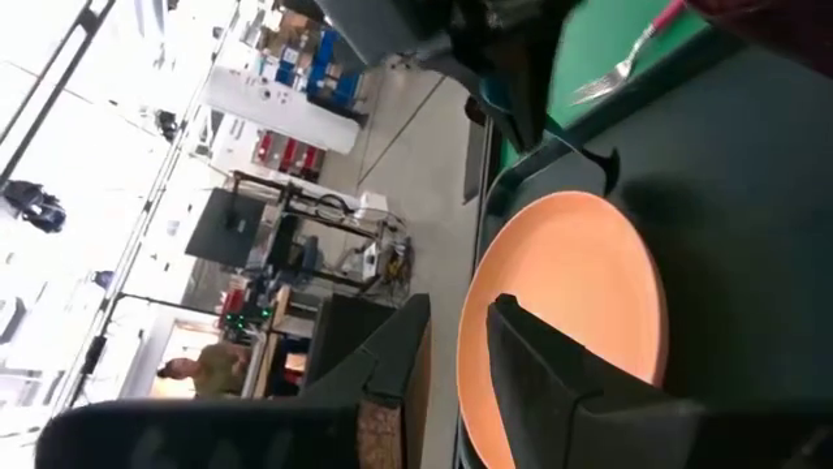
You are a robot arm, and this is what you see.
[request] Would the gripper have to move left or right to meet the fork?
[reply] Right
[request] Could you estimate how far the fork is from the camera in inches?
[reply] 17.0 in
